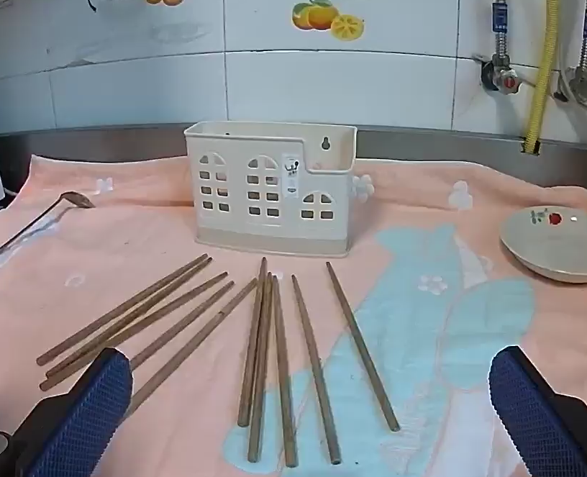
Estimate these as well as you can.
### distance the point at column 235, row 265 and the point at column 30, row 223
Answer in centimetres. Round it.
33 cm

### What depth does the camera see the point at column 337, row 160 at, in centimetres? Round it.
52 cm

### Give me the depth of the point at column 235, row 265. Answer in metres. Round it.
0.51 m

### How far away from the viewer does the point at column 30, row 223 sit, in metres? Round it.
0.57 m

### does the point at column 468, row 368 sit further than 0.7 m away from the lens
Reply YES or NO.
NO

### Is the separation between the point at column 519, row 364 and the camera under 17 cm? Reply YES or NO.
YES

